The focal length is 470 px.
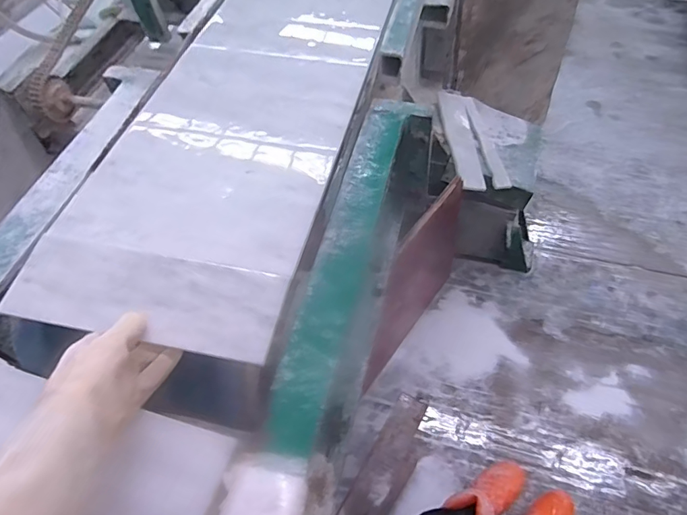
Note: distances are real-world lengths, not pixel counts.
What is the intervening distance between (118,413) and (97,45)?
1.809 metres

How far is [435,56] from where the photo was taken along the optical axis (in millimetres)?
1201

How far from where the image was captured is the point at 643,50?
1.852 meters

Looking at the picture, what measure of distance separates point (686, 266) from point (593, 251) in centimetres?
26.2

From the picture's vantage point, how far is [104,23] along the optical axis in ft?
6.385

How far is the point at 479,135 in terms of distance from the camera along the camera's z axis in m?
1.179

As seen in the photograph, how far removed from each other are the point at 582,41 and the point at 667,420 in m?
1.566

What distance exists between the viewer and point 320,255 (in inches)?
23.32

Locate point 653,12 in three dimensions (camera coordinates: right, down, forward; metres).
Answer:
(1.408, -1.114, 2.038)

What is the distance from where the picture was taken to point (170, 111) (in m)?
0.716

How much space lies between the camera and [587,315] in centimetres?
128.1

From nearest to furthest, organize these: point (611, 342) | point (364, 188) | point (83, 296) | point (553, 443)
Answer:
point (83, 296) < point (364, 188) < point (553, 443) < point (611, 342)

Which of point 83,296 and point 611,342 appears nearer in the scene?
point 83,296

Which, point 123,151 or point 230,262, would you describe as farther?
point 123,151

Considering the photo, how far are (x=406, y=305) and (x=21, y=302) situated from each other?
2.556 ft

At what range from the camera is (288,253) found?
1.847 ft

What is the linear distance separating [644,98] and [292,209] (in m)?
1.786

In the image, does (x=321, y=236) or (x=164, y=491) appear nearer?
(x=164, y=491)

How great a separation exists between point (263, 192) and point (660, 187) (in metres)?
1.466

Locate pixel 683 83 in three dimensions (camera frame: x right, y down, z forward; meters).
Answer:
(1.321, -0.679, 1.735)

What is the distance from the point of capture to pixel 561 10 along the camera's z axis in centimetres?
134.8

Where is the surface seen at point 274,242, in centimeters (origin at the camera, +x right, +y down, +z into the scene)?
(-8.0, -1.8, 57.1)

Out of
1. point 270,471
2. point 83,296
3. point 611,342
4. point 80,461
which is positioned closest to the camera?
point 80,461
